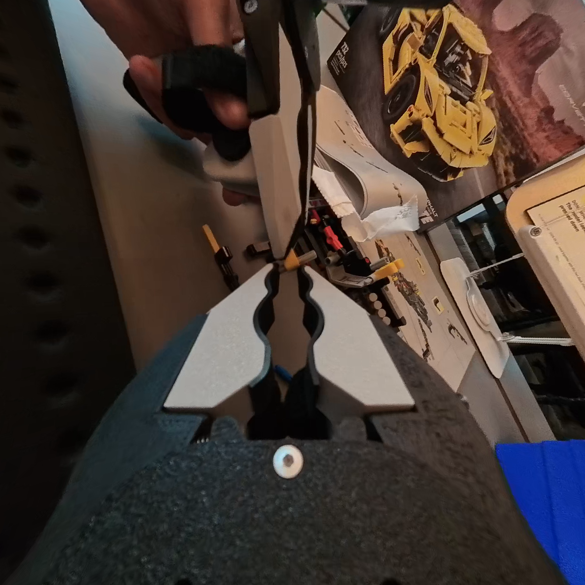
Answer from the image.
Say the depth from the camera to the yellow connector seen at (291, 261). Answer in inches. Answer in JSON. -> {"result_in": 5}
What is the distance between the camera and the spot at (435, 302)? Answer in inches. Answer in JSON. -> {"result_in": 15}
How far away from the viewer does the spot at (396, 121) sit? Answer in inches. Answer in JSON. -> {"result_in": 17}
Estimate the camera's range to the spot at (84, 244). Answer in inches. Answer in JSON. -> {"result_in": 5}
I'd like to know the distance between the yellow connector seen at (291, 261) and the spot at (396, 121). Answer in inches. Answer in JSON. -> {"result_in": 17}
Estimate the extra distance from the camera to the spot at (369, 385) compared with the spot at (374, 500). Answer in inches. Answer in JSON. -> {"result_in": 1}
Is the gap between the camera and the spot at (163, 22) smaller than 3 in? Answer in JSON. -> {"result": false}
